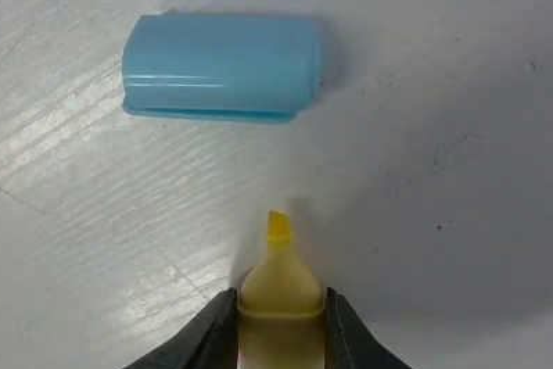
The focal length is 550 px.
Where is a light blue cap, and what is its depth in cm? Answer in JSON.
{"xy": [193, 65], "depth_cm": 11.1}
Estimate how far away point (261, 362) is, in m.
0.148
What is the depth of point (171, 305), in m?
0.156
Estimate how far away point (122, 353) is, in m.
0.163
